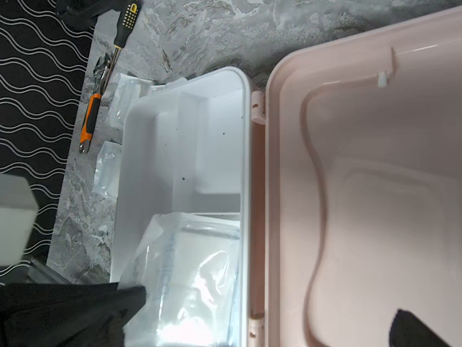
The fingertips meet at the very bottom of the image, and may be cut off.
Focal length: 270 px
fingertips to the lid located at column 432, row 204 under 2 inches? Return a boolean.
=> False
